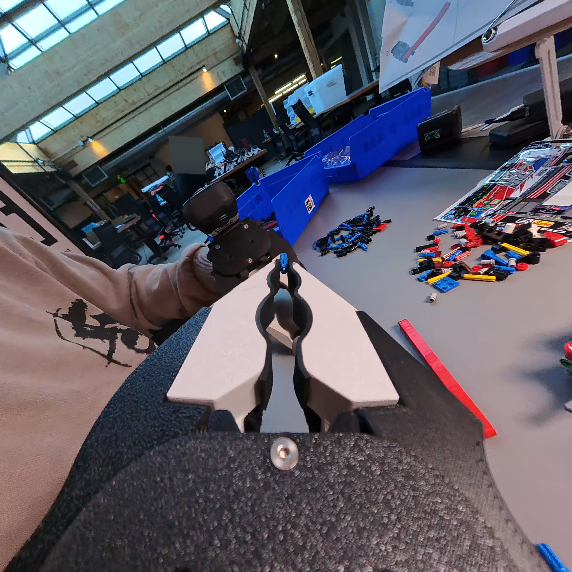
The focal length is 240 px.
If I'm looking through this camera, how far away is point 117,464?
A. 5 cm
B. 3 cm
C. 12 cm
D. 8 cm
A
From this vantage point, how far off is point 78,361?
A. 54 cm
B. 25 cm
B
Between point 419,349 and point 300,165, how much farther out is the latter?
A. 44 cm
B. 25 cm
C. 14 cm
D. 78 cm
A
What's the depth to point 465,220?
A. 30 cm
B. 52 cm
A
Could you estimate how far point 329,2 is from the camera?
A. 493 cm
B. 178 cm
C. 296 cm
A
